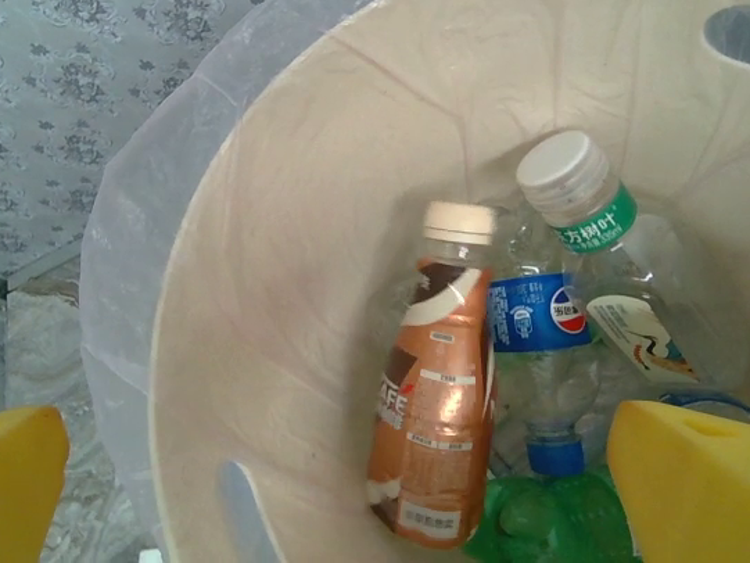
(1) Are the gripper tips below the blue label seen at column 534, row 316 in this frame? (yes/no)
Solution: Yes
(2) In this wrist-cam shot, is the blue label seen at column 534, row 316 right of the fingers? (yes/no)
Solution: Yes
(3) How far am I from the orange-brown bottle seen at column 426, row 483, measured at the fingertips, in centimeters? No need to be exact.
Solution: 19 centimeters
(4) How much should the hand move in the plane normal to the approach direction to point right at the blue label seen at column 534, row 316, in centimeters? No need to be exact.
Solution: Right by 11 centimeters, down by 10 centimeters
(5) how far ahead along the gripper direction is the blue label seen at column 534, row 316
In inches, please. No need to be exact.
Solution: 7 inches
